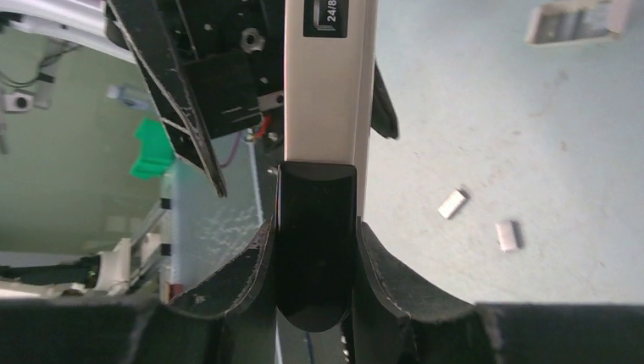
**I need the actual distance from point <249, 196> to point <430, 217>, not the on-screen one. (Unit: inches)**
13.7 in

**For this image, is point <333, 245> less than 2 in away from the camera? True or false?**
false

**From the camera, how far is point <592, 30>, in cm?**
27.1 cm

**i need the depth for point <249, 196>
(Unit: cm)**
61.8 cm

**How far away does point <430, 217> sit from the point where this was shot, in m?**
0.353 m

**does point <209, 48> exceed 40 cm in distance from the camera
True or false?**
false

